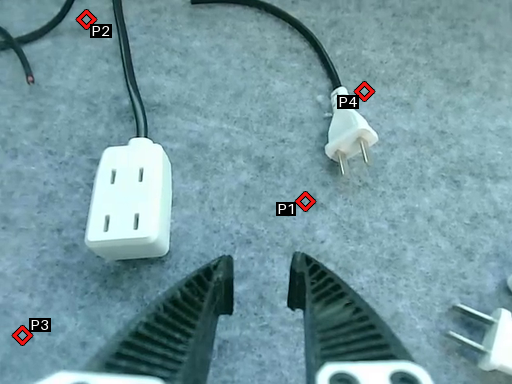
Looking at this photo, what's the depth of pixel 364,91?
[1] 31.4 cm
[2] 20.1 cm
[2]
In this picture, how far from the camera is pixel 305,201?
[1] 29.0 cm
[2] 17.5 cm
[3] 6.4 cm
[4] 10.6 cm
[2]
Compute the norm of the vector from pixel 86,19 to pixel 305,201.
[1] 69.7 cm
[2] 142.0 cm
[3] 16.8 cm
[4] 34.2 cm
[3]
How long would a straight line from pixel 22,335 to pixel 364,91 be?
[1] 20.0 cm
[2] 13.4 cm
[1]
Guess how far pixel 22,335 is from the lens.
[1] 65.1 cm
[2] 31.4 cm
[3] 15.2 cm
[3]
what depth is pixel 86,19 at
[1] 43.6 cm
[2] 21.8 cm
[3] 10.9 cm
[2]
